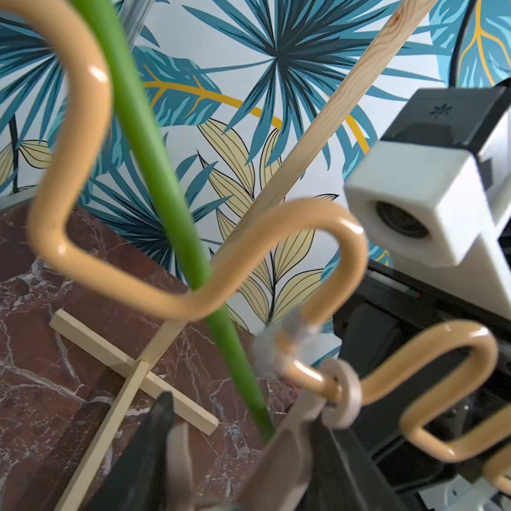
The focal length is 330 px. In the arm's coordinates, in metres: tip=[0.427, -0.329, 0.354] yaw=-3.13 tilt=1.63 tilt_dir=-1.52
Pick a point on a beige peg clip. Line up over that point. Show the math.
Beige peg clip: pixel (279, 452)
Spot straight below the gripper: (240, 403)
Offset right in the picture ≈ 0.009 m
Offset up in the picture ≈ -0.013 m
Picture right, in the arm's axes = (cos(yaw), sin(yaw)) = (cos(-3.13), sin(-3.13)) = (-1.000, -0.012)
Picture up, in the arm's axes = (-sin(yaw), cos(yaw)) = (0.012, -1.000)
Move = offset right · picture right + offset up · picture up = 0.009 · (-1.000, -0.012) + (-0.013) · (0.012, -1.000) = (-0.009, 0.013) m
Target = tip + move = (0.427, -0.329) + (-0.009, 0.013) = (0.418, -0.316) m
Distance to move = √((-0.009)² + 0.013²) = 0.016 m
Lined up to begin with (within 0.02 m)? 0.016 < 0.02, so yes
